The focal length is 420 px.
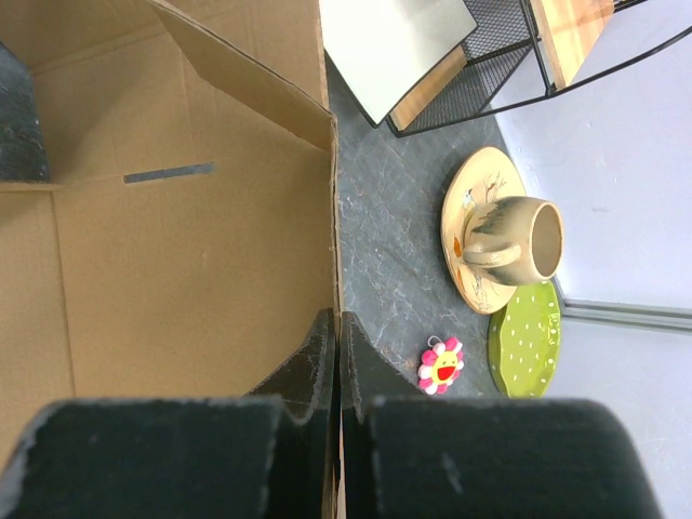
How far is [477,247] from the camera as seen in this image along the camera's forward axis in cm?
45.7

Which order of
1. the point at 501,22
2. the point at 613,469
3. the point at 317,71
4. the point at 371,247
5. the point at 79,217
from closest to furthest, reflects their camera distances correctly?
the point at 613,469
the point at 317,71
the point at 79,217
the point at 371,247
the point at 501,22

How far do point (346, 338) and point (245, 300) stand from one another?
8.9 centimetres

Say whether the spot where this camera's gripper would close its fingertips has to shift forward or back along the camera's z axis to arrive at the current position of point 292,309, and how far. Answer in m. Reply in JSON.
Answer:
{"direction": "forward", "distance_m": 0.033}

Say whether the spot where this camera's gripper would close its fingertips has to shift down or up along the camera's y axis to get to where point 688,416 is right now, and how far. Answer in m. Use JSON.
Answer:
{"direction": "down", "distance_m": 0.188}

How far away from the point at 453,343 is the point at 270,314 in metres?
0.332

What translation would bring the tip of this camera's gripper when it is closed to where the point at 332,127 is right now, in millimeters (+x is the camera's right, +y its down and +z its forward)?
(-2, -69, 5)

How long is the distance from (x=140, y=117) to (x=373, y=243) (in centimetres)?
25.5

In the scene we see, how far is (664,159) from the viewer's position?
20.33 inches

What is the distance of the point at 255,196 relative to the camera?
183 millimetres

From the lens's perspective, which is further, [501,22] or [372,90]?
[501,22]

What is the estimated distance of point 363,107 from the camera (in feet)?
1.157

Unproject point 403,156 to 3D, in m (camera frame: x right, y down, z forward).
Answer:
(0.063, -0.110, 0.445)

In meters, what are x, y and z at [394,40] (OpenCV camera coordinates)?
(0.047, -0.204, 0.389)

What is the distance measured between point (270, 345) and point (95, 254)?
4.62 inches

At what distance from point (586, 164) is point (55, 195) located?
24.00 inches

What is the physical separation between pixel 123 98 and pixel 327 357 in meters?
0.181

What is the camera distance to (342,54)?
344 mm

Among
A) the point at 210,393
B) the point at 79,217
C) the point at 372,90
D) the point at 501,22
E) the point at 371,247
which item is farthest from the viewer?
the point at 501,22

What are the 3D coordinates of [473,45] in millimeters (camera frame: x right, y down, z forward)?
(148, -245, 480)

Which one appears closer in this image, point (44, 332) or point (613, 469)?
point (613, 469)

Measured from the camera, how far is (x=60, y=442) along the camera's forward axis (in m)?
0.032

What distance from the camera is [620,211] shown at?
1.957 ft

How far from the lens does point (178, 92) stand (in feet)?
0.629

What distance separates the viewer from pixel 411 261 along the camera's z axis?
456 mm

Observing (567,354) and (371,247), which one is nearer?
(371,247)

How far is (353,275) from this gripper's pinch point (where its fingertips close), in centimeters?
25.2
